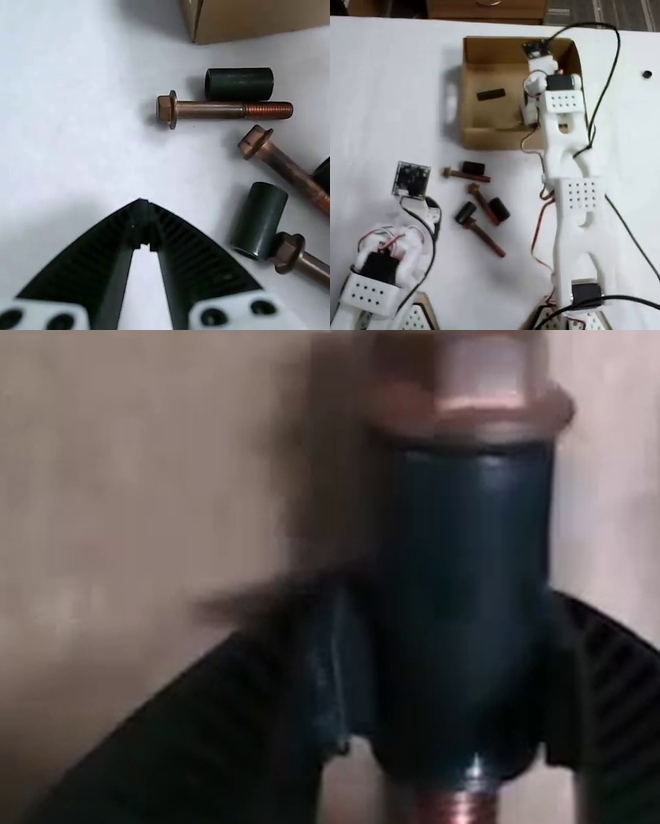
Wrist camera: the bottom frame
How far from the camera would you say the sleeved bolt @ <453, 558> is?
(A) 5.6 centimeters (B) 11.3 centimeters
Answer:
B
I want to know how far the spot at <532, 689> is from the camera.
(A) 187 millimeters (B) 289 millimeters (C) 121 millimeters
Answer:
C
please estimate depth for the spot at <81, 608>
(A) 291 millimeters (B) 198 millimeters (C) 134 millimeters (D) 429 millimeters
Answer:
C
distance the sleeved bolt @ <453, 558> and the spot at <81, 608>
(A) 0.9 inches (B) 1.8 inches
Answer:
B
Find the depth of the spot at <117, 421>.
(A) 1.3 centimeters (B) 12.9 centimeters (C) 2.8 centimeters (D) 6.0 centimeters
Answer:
B
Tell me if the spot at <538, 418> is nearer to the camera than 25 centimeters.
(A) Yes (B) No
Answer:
A
